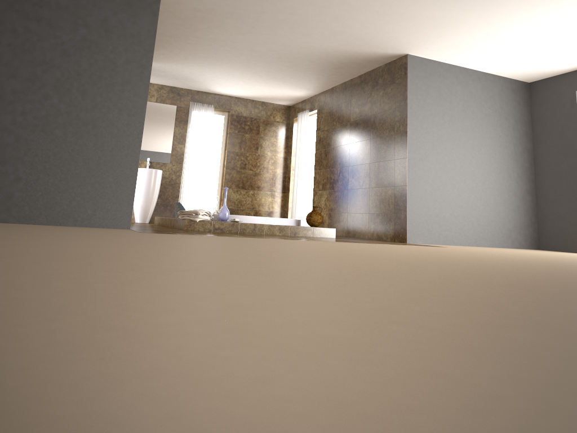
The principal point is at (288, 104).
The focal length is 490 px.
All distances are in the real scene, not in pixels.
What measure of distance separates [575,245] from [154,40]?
600 centimetres

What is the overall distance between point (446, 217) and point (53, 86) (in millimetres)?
4964

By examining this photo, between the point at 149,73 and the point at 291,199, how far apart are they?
5066mm

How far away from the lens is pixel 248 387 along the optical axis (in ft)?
1.59

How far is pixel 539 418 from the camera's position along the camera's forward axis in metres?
0.45

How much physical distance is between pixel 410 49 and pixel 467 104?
1267 mm

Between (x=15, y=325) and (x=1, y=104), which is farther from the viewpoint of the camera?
(x=1, y=104)

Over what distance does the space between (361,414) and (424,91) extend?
650 centimetres

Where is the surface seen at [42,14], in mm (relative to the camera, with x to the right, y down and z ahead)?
(-2430, -883, 4810)

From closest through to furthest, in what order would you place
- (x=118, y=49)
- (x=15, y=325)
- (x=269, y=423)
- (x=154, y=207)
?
1. (x=269, y=423)
2. (x=15, y=325)
3. (x=118, y=49)
4. (x=154, y=207)

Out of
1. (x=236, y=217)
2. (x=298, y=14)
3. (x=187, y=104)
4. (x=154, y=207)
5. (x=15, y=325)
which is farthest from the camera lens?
(x=187, y=104)

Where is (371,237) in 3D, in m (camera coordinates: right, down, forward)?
(1.15, 1.85, 6.80)

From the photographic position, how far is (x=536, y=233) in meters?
7.03

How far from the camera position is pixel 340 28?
5953 mm

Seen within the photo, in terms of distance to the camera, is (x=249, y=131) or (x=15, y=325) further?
(x=249, y=131)

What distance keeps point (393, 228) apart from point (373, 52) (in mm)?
2370

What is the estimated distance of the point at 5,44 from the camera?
4626 millimetres

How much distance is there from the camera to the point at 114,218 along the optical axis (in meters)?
4.73

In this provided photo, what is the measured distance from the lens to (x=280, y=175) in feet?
31.8

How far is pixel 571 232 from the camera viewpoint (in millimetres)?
6587

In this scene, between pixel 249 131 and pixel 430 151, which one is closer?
pixel 430 151

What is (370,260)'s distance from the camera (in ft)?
8.21

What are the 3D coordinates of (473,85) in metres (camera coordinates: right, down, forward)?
(2.68, -0.28, 7.07)
